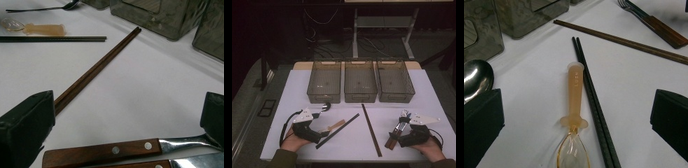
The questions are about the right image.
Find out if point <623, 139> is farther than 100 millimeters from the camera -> Yep
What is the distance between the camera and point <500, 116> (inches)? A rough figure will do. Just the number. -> 3
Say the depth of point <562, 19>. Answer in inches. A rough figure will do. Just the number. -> 11
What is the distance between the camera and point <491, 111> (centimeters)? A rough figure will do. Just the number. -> 7
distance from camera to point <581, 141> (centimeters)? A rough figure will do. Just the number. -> 14
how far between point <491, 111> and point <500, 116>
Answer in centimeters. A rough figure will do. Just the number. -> 1
